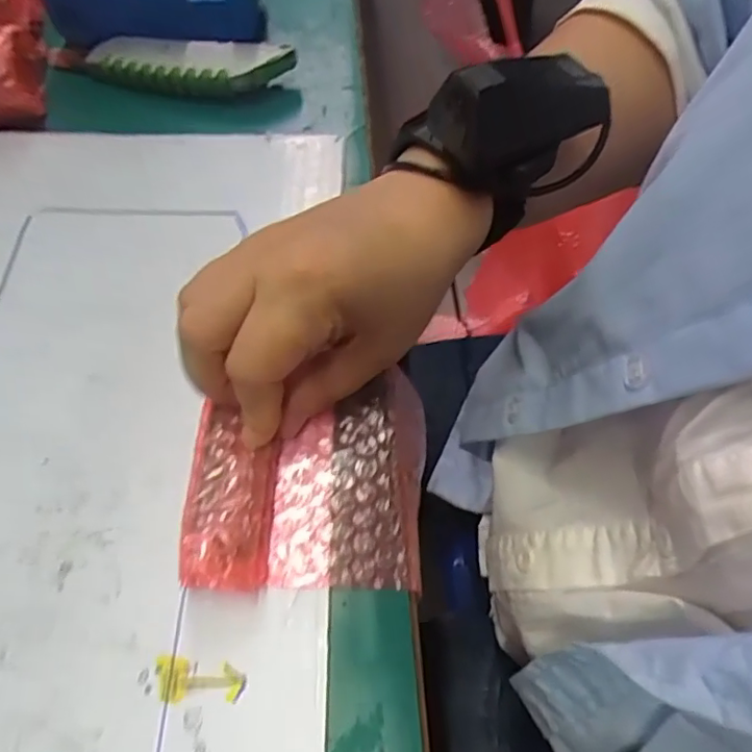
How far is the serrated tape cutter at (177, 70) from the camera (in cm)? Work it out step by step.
Edges: (84, 59), (293, 67)
Real size across the line of sight: about 12.9 cm
Size in pixels = sqrt((293 - 84)^2 + (67 - 59)^2) = 209 px
Focal length: about 580 px
Depth = focal length * real size / size in pixels = 580 * 12.9 / 209 = 35.8 cm
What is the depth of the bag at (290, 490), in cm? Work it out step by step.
Edges: (188, 481), (420, 481)
Real size across the line of sight: about 9.7 cm
Size in pixels = 420 - 188 = 232 px
Depth = focal length * real size / size in pixels = 580 * 9.7 / 232 = 24.2 cm
